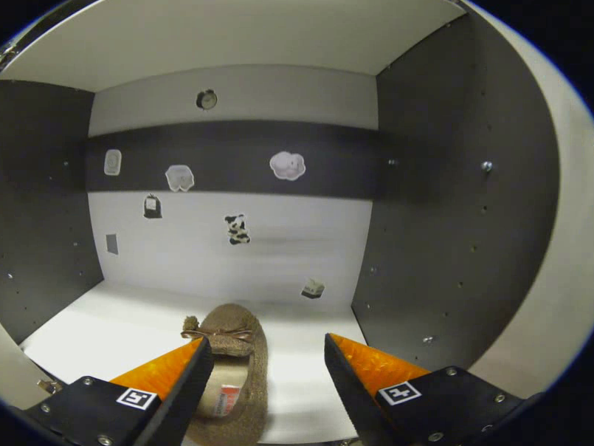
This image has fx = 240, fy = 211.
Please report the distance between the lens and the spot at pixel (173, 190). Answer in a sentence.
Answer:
The spot at pixel (173, 190) is at a depth of 32.7 cm.
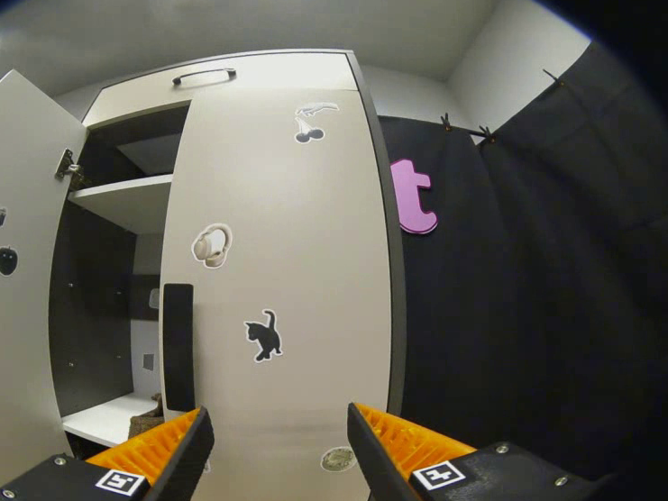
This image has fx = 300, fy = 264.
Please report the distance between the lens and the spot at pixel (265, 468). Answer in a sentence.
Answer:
The spot at pixel (265, 468) is at a depth of 23.1 cm.
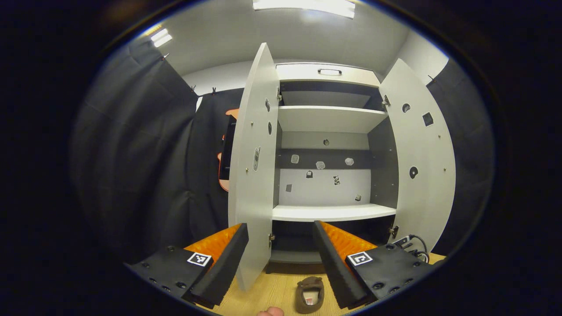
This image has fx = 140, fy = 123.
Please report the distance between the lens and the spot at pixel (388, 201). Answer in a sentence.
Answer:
The spot at pixel (388, 201) is at a depth of 43.3 cm.
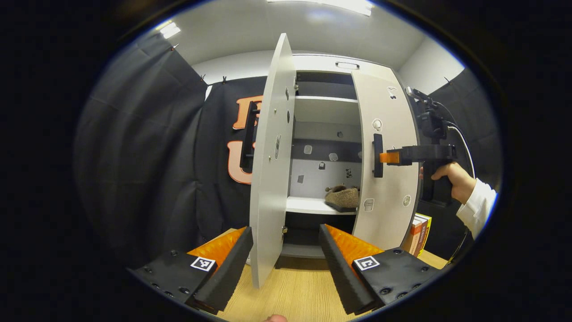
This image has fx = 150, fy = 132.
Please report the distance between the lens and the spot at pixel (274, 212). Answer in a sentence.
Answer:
The spot at pixel (274, 212) is at a depth of 29.5 cm.
